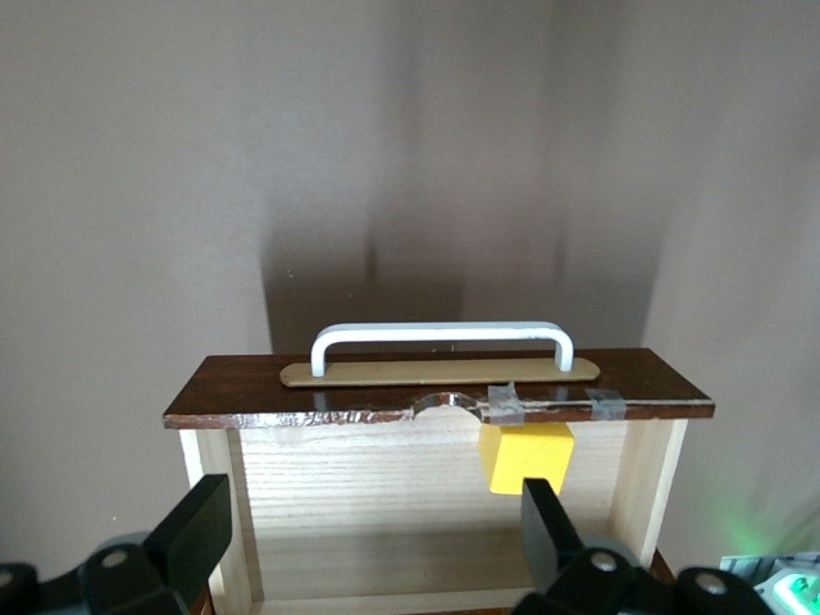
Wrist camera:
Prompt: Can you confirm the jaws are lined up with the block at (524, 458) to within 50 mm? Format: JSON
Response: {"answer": false}

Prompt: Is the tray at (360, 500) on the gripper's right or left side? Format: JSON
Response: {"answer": "left"}

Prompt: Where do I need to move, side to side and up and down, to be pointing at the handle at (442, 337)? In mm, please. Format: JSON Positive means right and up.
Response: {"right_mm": 30, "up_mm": 25}

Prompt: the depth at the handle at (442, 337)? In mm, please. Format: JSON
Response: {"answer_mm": 308}

